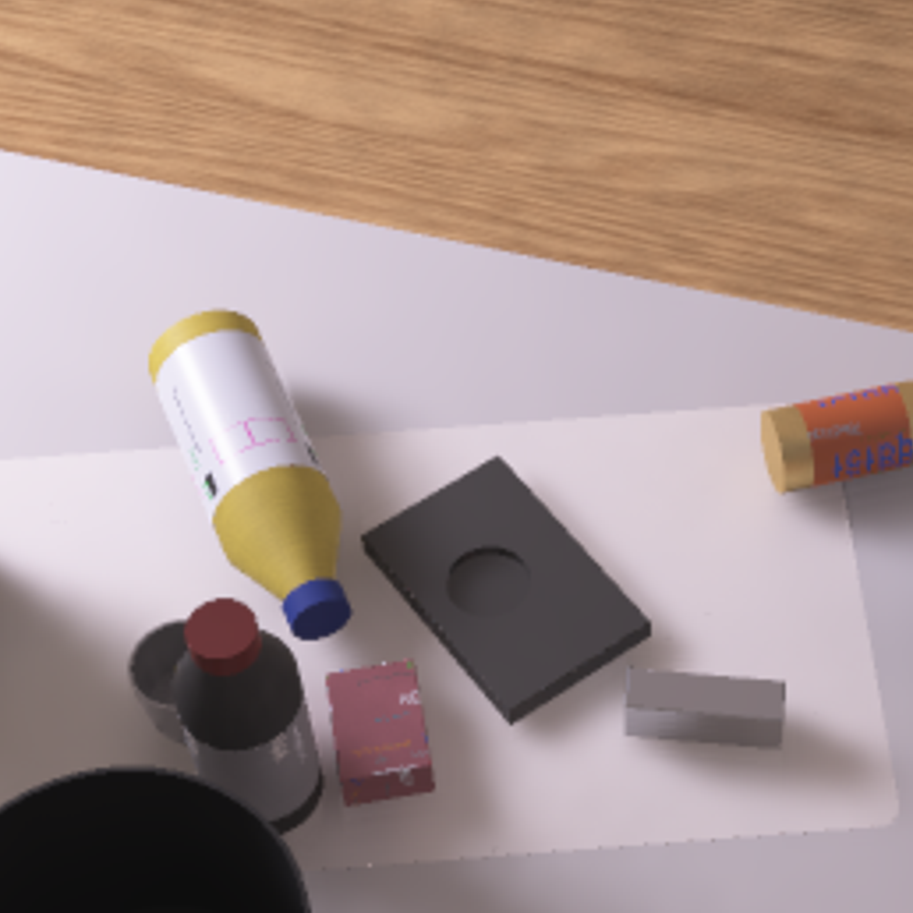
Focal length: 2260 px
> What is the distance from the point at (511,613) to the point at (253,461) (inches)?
5.6
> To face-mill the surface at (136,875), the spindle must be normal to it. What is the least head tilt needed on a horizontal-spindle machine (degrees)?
6
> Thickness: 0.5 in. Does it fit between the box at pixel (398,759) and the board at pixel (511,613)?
yes
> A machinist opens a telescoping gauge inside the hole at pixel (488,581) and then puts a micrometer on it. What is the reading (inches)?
1.6
